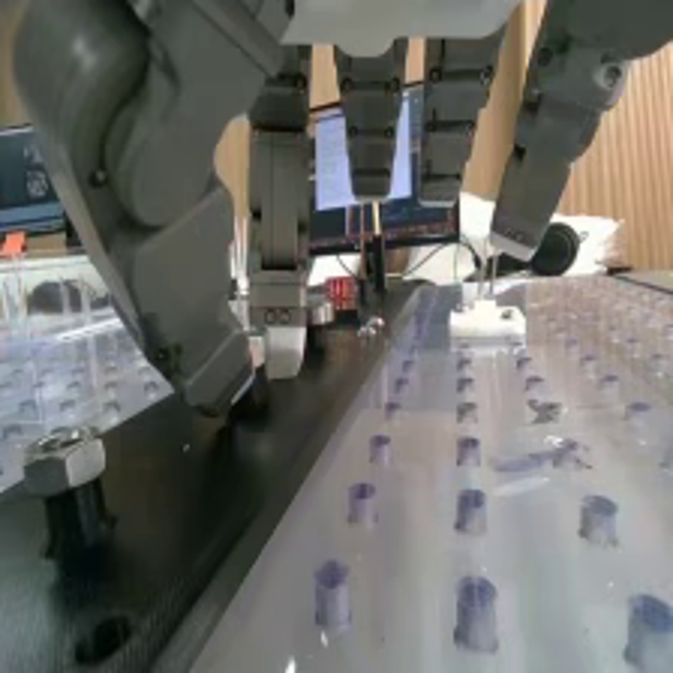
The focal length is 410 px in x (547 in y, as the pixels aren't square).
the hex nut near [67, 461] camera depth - 7 cm
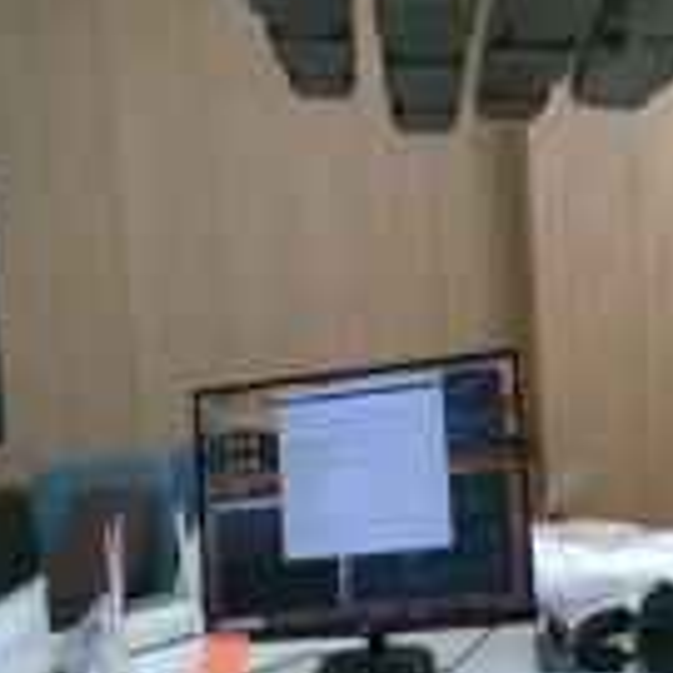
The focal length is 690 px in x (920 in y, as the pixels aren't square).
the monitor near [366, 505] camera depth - 109 cm
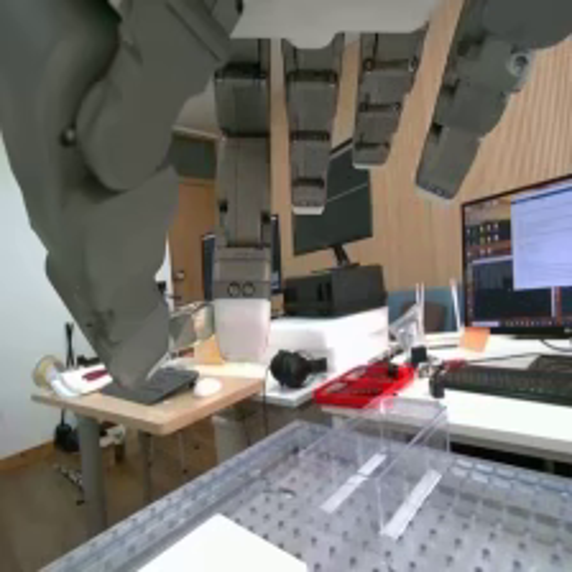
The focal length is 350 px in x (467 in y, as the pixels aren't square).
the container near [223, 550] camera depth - 28 cm
